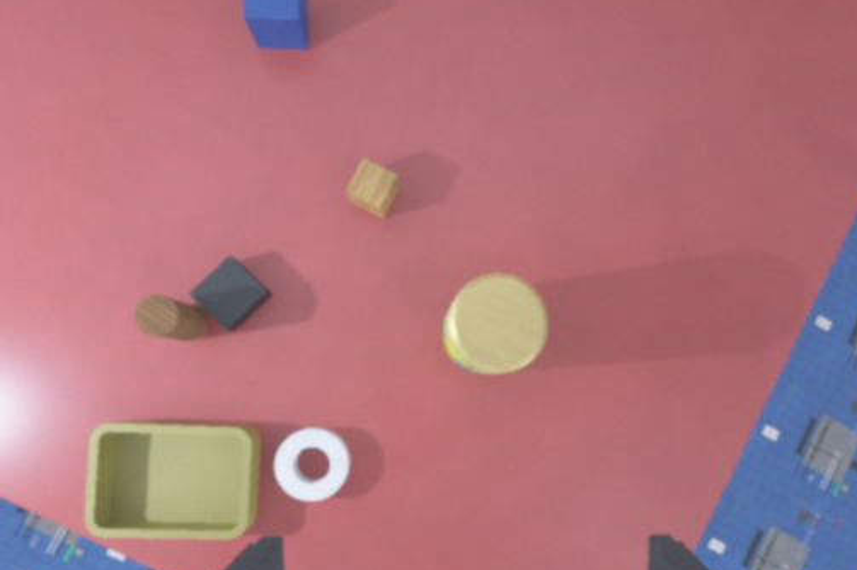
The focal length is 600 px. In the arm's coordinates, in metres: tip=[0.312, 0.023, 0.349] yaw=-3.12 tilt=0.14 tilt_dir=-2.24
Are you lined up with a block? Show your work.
Block: at (230, 295)
Where the gripper would land: (428, 426)
Gap right in the image: about -0.166 m
Gap up in the image: about 0.113 m
Image right, in the arm's axes = (cos(yaw), sin(yaw)) = (cos(-3.12), sin(-3.12)) = (-1.000, -0.022)
Image up, in the arm's axes = (-sin(yaw), cos(yaw)) = (0.022, -1.000)
Move = gap right * image right + gap up * image up = -0.166 * (-1.000, -0.022) + 0.113 * (0.022, -1.000) = (0.168, -0.109) m
New position = tip + move = (0.312, 0.023) + (0.168, -0.109) = (0.480, -0.086) m
Length of the move = sqrt(0.168^2 + (-0.109)^2) = 0.200 m
Lined up (within 0.02 m)? 0.200 >= 0.02, so no
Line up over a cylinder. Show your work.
Cylinder: at (169, 319)
Where the gripper would land: (428, 426)
Gap right in the image: about -0.198 m
Gap up in the image: about 0.088 m
Image right, in the arm's axes = (cos(yaw), sin(yaw)) = (cos(-3.12), sin(-3.12)) = (-1.000, -0.022)
Image up, in the arm's axes = (-sin(yaw), cos(yaw)) = (0.022, -1.000)
Move = gap right * image right + gap up * image up = -0.198 * (-1.000, -0.022) + 0.088 * (0.022, -1.000) = (0.200, -0.084) m
New position = tip + move = (0.312, 0.023) + (0.200, -0.084) = (0.512, -0.061) m
Length of the move = sqrt(0.200^2 + (-0.084)^2) = 0.217 m
Lined up before the move (within 0.02 m)? 0.217 >= 0.02, so no
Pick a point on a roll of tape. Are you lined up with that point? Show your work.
Roll of tape: at (292, 472)
Where the gripper would land: (428, 426)
Gap right in the image: about -0.115 m
Gap up in the image: about -0.037 m
Image right, in the arm's axes = (cos(yaw), sin(yaw)) = (cos(-3.12), sin(-3.12)) = (-1.000, -0.022)
Image up, in the arm's axes = (-sin(yaw), cos(yaw)) = (0.022, -1.000)
Move = gap right * image right + gap up * image up = -0.115 * (-1.000, -0.022) + (-0.037) * (0.022, -1.000) = (0.114, 0.040) m
New position = tip + move = (0.312, 0.023) + (0.114, 0.040) = (0.426, 0.063) m
Length of the move = sqrt(0.114^2 + 0.040^2) = 0.121 m
Lined up (within 0.02 m)? 0.121 >= 0.02, so no
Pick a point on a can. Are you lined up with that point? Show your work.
Can: at (494, 324)
Where the gripper would land: (428, 426)
Gap right in the image: about 0.047 m
Gap up in the image: about 0.083 m
Image right, in the arm's axes = (cos(yaw), sin(yaw)) = (cos(-3.12), sin(-3.12)) = (-1.000, -0.022)
Image up, in the arm's axes = (-sin(yaw), cos(yaw)) = (0.022, -1.000)
Move = gap right * image right + gap up * image up = 0.047 * (-1.000, -0.022) + 0.083 * (0.022, -1.000) = (-0.045, -0.084) m
New position = tip + move = (0.312, 0.023) + (-0.045, -0.084) = (0.267, -0.061) m
Length of the move = sqrt((-0.045)^2 + (-0.084)^2) = 0.095 m
Lined up (within 0.02 m)? 0.095 >= 0.02, so no
